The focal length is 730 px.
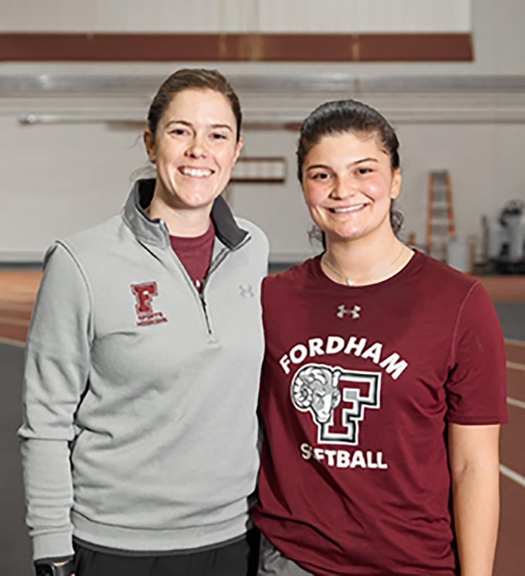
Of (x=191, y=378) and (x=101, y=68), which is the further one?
(x=101, y=68)

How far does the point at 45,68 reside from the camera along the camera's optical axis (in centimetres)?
1744

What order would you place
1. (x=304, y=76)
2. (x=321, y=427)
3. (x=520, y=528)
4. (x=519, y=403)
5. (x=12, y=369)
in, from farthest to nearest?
(x=304, y=76), (x=12, y=369), (x=519, y=403), (x=520, y=528), (x=321, y=427)

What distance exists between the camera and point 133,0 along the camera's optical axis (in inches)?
668

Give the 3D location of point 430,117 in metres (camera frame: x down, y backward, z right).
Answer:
(-3.99, -17.05, 3.95)

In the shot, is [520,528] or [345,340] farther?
[520,528]

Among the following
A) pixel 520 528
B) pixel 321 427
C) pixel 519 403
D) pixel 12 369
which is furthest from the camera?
pixel 12 369

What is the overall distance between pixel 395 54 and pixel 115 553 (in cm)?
1658

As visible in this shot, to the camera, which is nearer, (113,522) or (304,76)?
(113,522)

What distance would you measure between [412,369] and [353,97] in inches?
613

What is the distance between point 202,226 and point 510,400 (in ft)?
16.1

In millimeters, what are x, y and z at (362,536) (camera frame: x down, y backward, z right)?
(589, -1723, 237)

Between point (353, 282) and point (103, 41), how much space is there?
1679 cm

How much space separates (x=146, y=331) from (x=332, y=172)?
61 cm

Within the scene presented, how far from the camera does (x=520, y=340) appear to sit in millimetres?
8734

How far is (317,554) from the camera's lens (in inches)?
68.7

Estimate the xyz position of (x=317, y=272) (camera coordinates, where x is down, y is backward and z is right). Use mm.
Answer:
(-40, -1919, 144)

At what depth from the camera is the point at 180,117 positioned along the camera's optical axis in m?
1.91

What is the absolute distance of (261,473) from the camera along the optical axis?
75.9 inches

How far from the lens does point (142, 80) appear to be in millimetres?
16703

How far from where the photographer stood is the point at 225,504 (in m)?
1.89

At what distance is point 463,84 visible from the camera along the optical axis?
54.9 feet

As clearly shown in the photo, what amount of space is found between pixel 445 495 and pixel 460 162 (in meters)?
16.3
